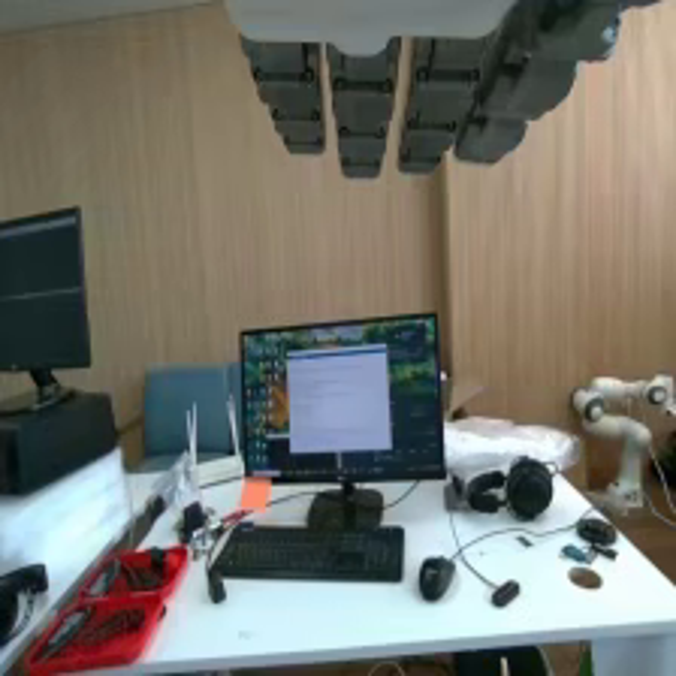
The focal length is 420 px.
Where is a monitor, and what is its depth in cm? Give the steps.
Pixel: (342, 399)
Edges: (241, 416), (443, 401)
Size in pixels = √((443 - 241)² + (416 - 401)²) = 203 px
True size ≈ 54.9 cm
Distance from the camera = focal length · true size / size in pixels = 420 · 54.9 / 203 = 113.6 cm
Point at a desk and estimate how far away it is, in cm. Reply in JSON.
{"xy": [475, 620], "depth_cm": 76.5}
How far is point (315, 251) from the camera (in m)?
2.68
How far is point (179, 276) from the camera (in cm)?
270.3
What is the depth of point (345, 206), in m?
2.66
